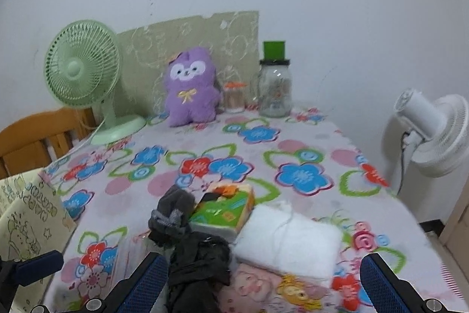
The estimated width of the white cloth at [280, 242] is 9 cm.
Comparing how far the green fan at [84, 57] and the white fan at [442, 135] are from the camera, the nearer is the green fan.
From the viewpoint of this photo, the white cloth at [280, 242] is 19 cm away.
